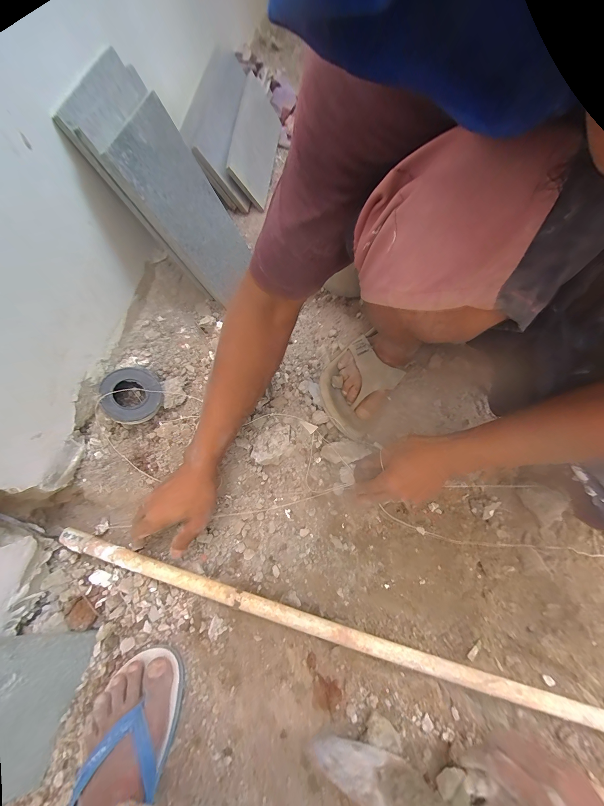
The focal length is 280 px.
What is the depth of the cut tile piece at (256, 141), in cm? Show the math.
Endpoints: (249, 72), (263, 210)
Physical span ≈ 32.6 cm
Span in pixels = √((263 - 249)² + (210 - 72)²) = 139 px
Distance = focal length × physical span / span in pixels = 280 × 32.6 / 139 = 65.7 cm
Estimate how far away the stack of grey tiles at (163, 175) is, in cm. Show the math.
Endpoints: (81, 80), (245, 271)
Physical span ≈ 39.9 cm
Span in pixels = √((245 - 81)² + (271 - 80)²) = 252 px
Distance = focal length × physical span / span in pixels = 280 × 39.9 / 252 = 44.3 cm
